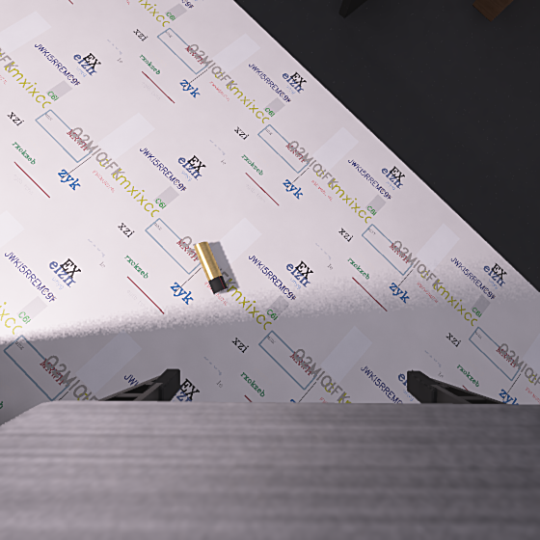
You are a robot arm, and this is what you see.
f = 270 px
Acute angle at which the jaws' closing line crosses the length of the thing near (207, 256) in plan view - 65°
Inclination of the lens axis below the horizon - 79°
